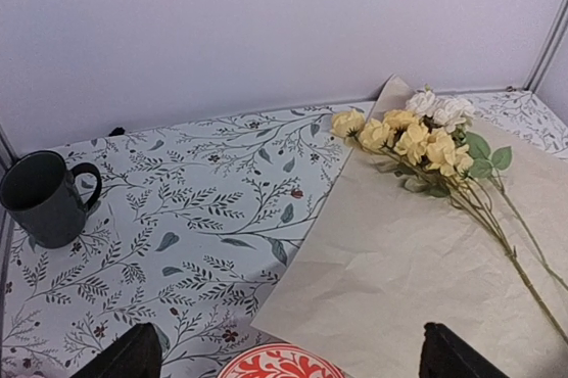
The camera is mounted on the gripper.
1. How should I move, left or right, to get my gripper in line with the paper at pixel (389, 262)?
I'm going with right.
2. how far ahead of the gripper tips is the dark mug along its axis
The dark mug: 244 millimetres.
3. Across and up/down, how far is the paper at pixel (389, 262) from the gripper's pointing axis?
You'd move 117 millimetres right and 176 millimetres down.
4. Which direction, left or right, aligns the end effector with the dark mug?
Should be left.
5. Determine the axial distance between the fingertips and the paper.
241 millimetres along the approach axis.
